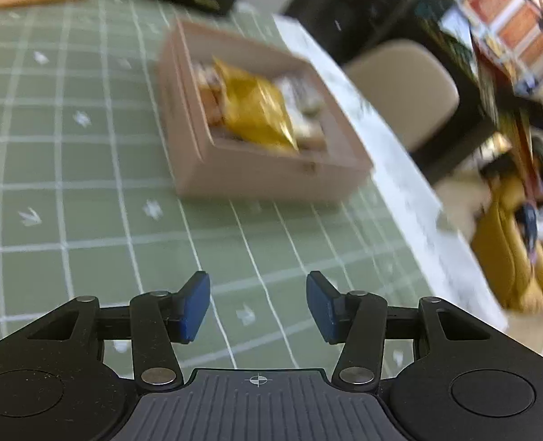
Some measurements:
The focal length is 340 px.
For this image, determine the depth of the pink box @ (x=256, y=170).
Roughly 27.3 centimeters from the viewpoint.

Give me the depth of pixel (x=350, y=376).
6.3 centimeters, roughly.

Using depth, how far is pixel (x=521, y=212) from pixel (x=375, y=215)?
188.0 centimeters

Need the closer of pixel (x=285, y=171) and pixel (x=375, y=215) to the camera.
It looks like pixel (x=285, y=171) is nearer.

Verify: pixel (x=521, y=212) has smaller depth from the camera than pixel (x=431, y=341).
no

